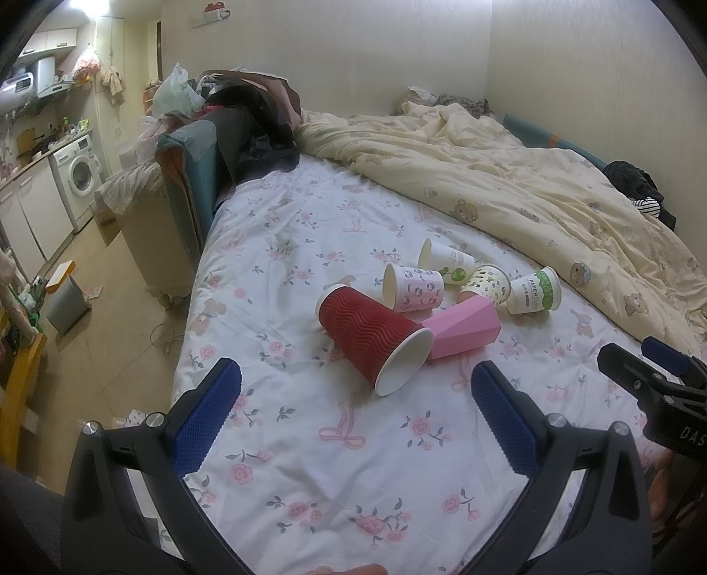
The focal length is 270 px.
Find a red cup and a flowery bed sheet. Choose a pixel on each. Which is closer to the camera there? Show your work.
Red cup: pixel (384, 344), depth ≈ 25.0 cm
Flowery bed sheet: pixel (317, 472), depth ≈ 21.1 cm
Depths: 21.1 < 25.0
Closer to the camera: flowery bed sheet
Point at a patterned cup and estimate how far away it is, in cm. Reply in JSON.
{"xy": [489, 282], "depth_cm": 35.5}
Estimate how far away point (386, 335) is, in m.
0.255
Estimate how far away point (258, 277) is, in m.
0.400
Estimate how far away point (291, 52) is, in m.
1.079
